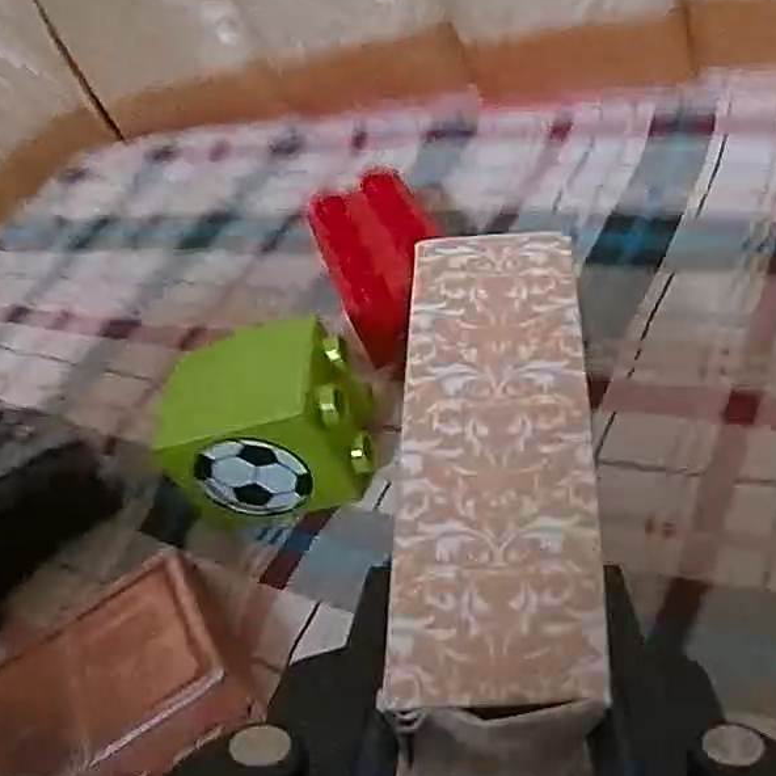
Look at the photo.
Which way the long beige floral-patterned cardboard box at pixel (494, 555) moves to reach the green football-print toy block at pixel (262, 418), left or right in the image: left.
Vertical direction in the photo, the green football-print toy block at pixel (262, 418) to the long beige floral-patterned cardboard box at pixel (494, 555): down.
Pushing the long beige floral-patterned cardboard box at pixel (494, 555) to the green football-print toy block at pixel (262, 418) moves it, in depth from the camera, farther
